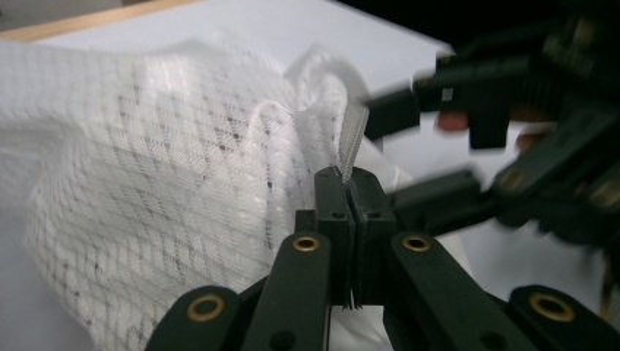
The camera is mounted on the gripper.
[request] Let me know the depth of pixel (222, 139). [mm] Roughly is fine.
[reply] 158 mm
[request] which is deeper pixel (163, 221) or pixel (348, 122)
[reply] Pixel (163, 221)
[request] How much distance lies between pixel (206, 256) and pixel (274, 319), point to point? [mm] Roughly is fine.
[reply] 104 mm
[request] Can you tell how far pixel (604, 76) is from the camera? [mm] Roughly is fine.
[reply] 114 mm
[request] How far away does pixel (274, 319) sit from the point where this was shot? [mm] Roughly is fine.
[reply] 51 mm
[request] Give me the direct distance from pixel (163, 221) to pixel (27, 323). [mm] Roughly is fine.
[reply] 77 mm
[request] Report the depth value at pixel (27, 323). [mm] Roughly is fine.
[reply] 147 mm
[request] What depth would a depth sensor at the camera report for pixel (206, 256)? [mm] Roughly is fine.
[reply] 145 mm
